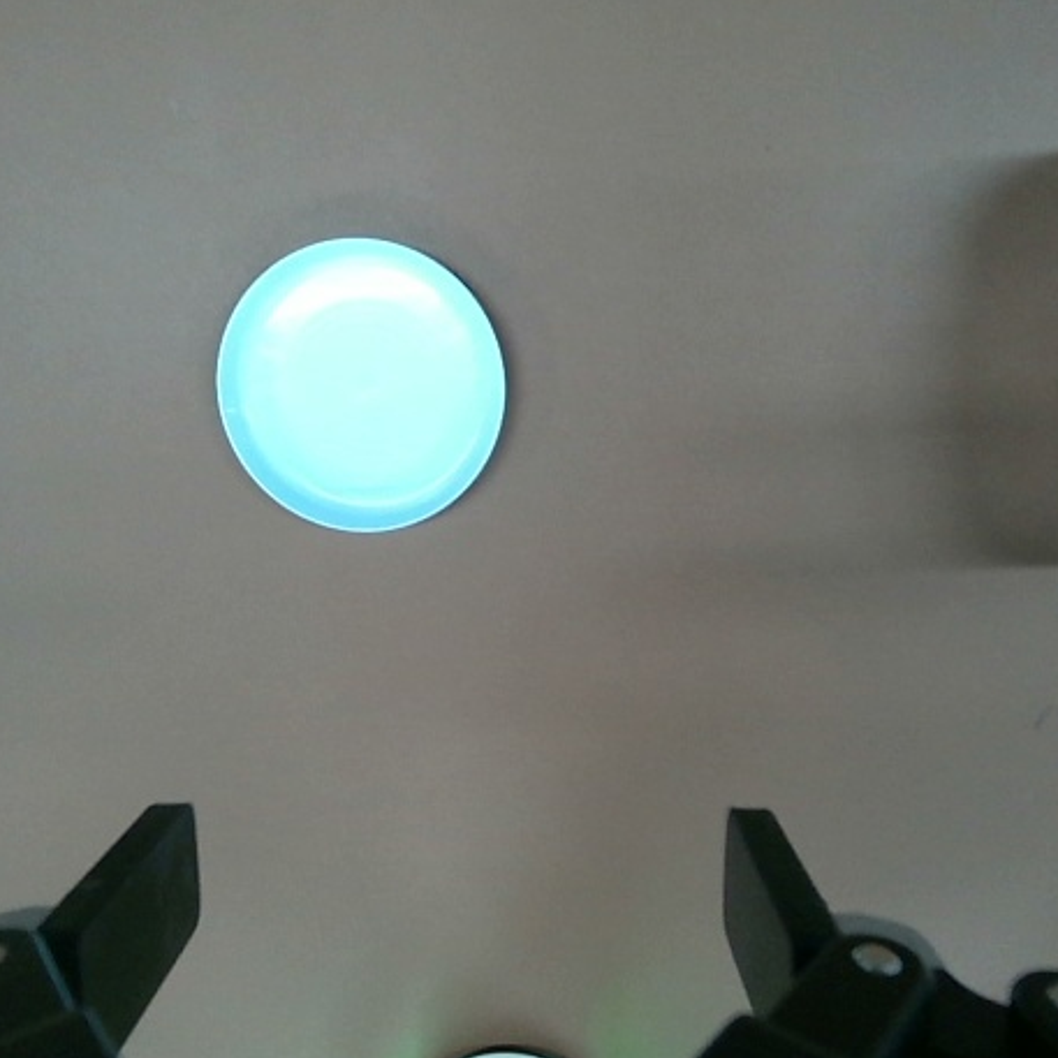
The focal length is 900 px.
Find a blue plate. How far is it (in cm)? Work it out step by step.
Position in the image: (362, 364)
Edge pixels: (361, 239), (361, 531)
Size in pixels = 531 - 239 = 292 px
Actual size ~ 18.4 cm
Depth = focal length * actual size / size in pixels = 900 * 18.4 / 292 = 56.7 cm
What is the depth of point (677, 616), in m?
0.61
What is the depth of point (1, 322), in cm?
58.9
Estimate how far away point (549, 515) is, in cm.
59.6
